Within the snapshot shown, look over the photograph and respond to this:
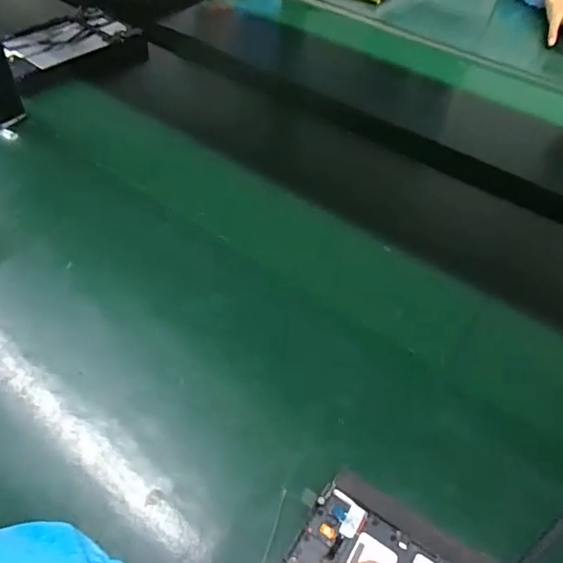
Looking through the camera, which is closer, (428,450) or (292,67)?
(428,450)

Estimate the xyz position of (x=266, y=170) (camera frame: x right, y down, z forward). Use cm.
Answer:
(-3.2, -24.2, 106.8)

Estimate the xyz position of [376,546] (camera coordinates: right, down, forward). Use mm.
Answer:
(66, 184, 354)

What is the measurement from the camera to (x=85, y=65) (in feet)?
2.59

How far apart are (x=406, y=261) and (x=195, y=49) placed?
1.964 feet

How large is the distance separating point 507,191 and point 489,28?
48.8 centimetres

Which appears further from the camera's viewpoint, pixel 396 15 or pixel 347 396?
pixel 396 15

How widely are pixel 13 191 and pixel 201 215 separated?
0.801 ft

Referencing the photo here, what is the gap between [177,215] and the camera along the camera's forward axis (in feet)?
1.96

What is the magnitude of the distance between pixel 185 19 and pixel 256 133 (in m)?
0.34

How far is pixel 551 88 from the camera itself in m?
0.94

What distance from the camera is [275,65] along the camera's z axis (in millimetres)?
1181

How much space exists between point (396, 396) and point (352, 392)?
1.57 inches

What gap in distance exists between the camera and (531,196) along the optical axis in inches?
26.33

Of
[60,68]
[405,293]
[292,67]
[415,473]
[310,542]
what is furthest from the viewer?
[292,67]

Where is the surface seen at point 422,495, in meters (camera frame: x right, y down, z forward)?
(0.107, 0.161, 0.383)

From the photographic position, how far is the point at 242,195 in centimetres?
61.2

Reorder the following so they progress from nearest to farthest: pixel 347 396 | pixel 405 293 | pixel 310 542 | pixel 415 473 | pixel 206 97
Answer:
pixel 310 542, pixel 415 473, pixel 347 396, pixel 405 293, pixel 206 97

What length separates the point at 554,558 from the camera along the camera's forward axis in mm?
391

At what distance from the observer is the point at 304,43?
1133mm

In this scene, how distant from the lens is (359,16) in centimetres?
101.2

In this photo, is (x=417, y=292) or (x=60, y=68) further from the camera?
(x=60, y=68)

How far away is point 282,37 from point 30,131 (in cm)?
68.3
